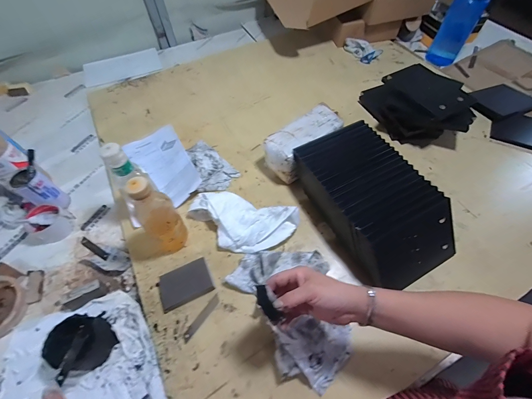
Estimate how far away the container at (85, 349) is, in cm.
47.1
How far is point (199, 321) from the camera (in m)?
0.515
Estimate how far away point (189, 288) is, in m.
0.533
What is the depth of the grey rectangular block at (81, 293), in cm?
53.8
